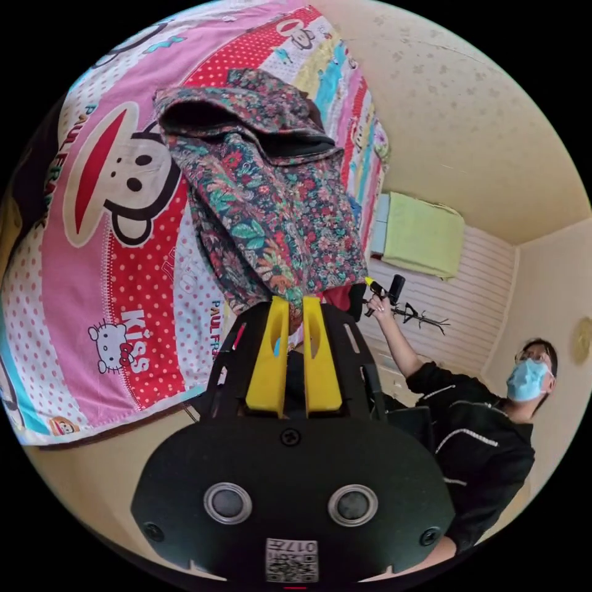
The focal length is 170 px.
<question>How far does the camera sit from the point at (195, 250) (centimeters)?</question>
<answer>Approximately 23.0 cm.</answer>
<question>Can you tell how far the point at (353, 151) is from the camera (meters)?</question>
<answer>Around 0.570 m.</answer>
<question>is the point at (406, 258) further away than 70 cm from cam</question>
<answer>Yep</answer>
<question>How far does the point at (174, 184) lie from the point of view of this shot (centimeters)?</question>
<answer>Somewhere near 16.1 cm.</answer>
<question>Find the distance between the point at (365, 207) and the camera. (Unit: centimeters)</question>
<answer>Close to 88.8 cm.</answer>
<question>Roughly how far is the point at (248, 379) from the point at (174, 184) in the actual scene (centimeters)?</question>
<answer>That's roughly 25.1 cm.</answer>
